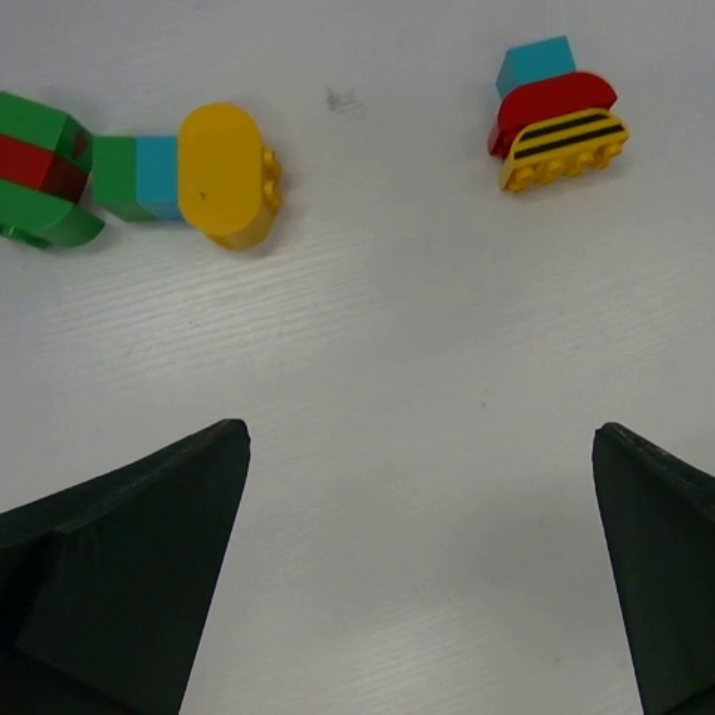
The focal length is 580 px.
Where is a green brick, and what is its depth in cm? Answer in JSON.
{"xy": [18, 118], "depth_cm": 26.0}
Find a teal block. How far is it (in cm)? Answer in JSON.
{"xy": [541, 60], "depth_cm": 28.4}
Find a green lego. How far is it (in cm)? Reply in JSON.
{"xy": [32, 216], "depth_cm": 25.9}
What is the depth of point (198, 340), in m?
0.29
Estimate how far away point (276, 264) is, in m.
0.30
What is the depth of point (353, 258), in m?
0.30
